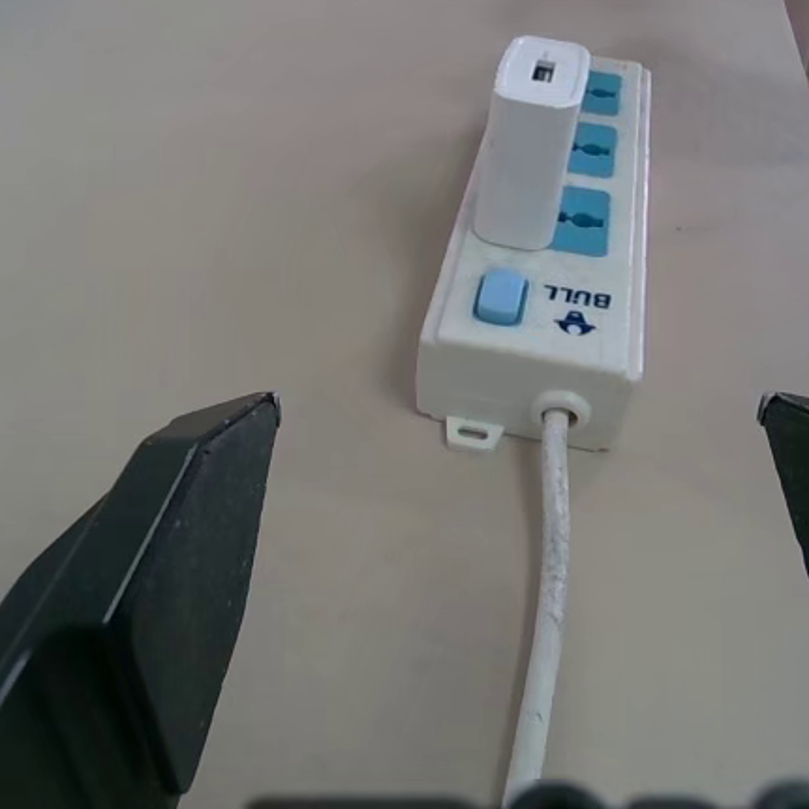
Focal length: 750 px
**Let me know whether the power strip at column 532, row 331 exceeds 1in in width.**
yep

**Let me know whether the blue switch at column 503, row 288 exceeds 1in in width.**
nope

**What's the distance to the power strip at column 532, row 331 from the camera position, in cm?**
roughly 19.2cm

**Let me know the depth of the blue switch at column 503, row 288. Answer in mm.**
roughly 198mm

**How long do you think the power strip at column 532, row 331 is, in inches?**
roughly 4.2in

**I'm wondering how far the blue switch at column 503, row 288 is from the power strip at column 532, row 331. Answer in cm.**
roughly 1.5cm

